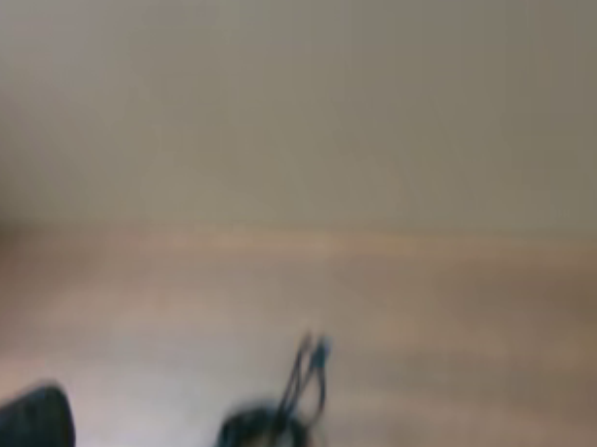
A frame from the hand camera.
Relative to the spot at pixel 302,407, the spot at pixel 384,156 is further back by 0.116 metres.
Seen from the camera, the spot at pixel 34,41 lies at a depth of 0.840 metres.
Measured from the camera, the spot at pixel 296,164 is 0.785 metres away.
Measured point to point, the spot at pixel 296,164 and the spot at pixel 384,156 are 0.120 metres apart.
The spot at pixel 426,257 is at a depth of 0.735 metres.
